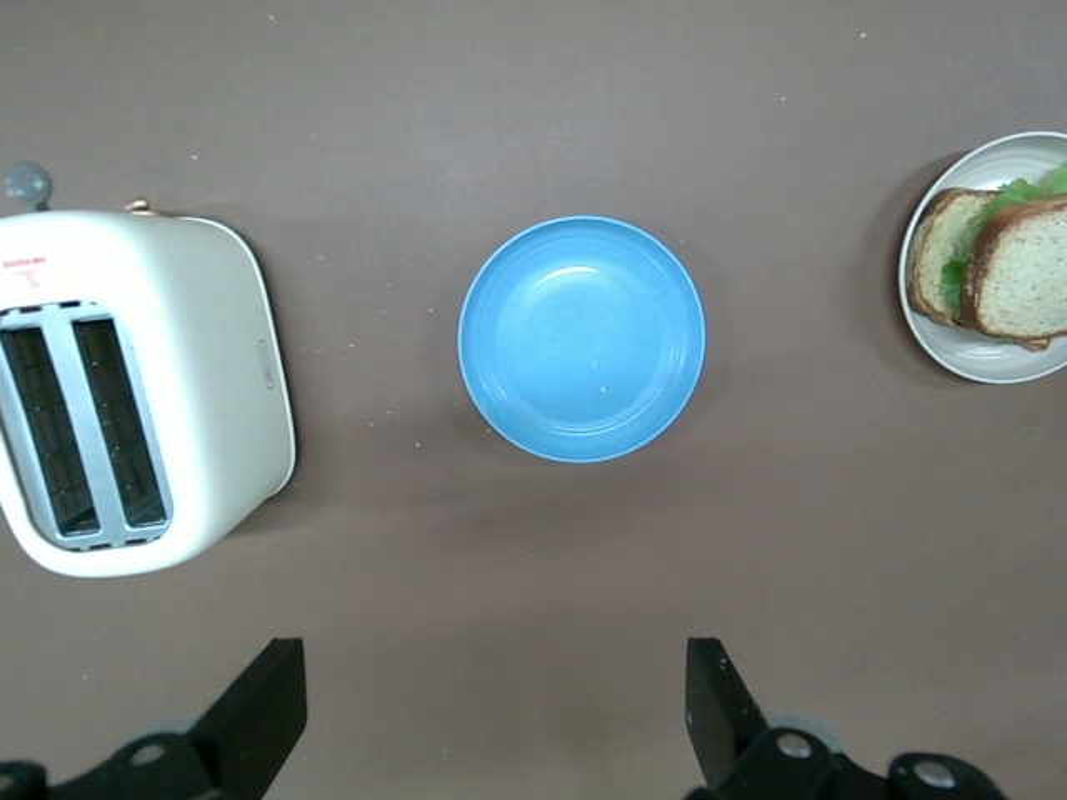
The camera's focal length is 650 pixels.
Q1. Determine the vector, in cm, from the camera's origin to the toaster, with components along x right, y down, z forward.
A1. (-23.1, 0.5, 37.7)

